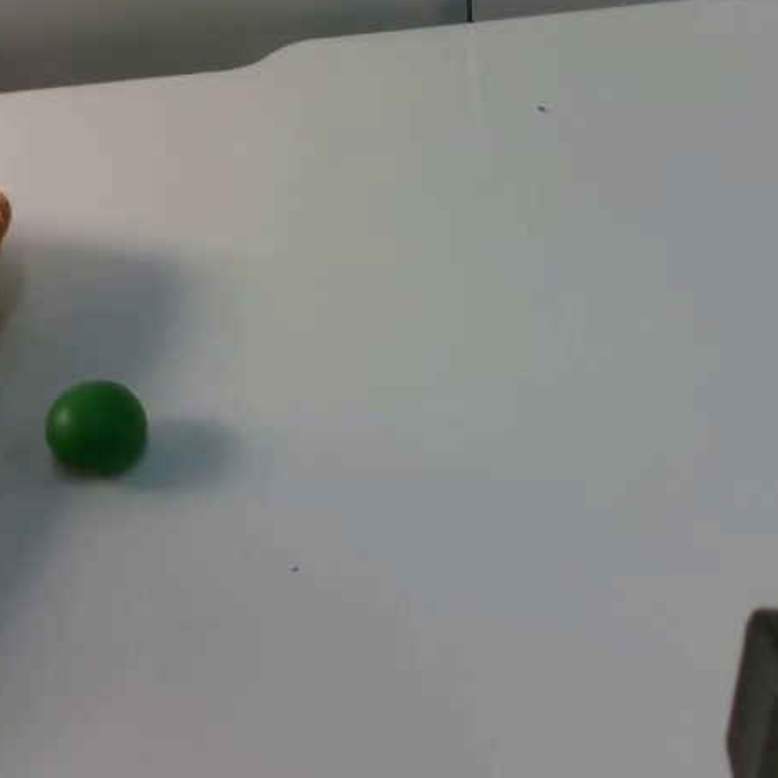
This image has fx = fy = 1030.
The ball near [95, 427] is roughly 4.4 cm across.
